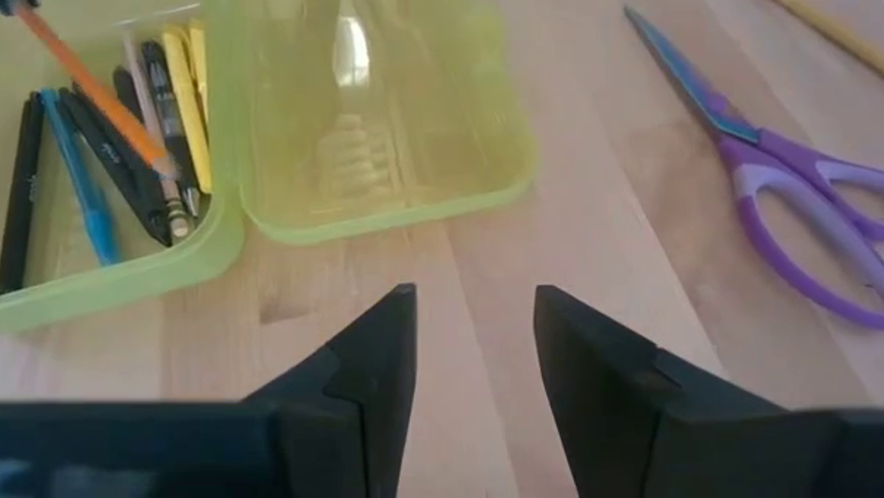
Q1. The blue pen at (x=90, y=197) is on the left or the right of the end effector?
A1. left

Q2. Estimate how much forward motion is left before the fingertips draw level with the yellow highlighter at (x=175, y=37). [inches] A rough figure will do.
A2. 9

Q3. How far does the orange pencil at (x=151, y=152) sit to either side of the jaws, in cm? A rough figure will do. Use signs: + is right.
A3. -16

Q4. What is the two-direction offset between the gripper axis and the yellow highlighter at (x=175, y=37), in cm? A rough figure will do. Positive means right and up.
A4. (-17, 7)

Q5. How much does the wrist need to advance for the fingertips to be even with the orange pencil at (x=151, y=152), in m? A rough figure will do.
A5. 0.15

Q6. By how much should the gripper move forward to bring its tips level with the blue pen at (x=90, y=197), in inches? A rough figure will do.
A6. 6

